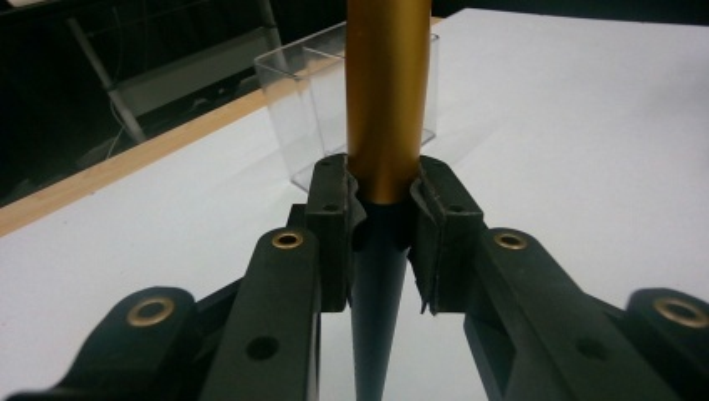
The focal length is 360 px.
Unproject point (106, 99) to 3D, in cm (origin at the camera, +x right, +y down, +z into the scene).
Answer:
(-96.4, -39.4, 139.6)

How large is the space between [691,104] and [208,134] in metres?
0.477

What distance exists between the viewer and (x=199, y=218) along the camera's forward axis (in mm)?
285

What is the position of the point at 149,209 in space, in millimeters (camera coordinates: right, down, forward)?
(-171, 7, 301)

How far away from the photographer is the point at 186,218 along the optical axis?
287mm

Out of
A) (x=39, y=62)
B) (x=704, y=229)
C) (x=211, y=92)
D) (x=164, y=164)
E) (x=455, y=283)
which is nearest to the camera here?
(x=455, y=283)

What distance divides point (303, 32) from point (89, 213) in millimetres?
2358

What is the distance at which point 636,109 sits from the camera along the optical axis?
320 millimetres

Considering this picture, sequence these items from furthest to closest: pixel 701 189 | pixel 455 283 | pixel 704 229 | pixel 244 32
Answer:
pixel 244 32, pixel 701 189, pixel 704 229, pixel 455 283

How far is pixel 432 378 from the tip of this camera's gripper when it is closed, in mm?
104

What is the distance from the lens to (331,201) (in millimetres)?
85

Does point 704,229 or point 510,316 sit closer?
point 510,316

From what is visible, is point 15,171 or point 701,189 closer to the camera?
point 701,189

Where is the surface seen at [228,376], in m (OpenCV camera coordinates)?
(-0.016, 0.023, 0.047)

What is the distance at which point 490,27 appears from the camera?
20.93 inches

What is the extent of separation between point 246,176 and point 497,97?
0.260m

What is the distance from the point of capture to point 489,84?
1.293 feet

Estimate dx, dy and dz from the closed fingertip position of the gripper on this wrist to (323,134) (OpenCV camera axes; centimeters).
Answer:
(-3.0, -4.5, 12.5)

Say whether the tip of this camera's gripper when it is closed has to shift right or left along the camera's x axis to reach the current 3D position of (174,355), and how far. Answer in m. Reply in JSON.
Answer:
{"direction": "left", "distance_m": 0.037}

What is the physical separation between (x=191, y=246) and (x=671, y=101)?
42.4 centimetres

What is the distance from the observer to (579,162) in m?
0.276

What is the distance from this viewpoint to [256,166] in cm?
33.2

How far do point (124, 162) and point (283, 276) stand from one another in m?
0.421

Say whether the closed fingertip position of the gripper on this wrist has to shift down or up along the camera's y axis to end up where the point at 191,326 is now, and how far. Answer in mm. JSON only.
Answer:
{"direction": "down", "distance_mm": 19}

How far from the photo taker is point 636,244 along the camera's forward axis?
0.212 m

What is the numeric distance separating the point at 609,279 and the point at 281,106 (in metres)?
0.221

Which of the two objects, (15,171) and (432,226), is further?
(15,171)
